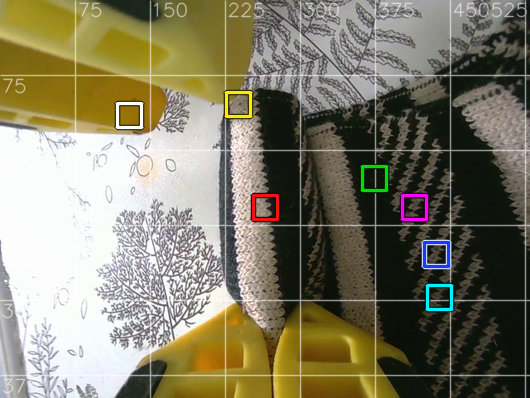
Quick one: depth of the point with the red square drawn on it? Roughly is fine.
approx. 8 cm
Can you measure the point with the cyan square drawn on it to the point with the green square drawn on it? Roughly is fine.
approx. 4 cm
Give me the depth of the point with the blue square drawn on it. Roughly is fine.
approx. 8 cm
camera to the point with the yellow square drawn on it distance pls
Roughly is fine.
approx. 9 cm
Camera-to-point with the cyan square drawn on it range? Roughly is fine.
approx. 8 cm
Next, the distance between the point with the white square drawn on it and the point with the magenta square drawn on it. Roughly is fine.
approx. 9 cm
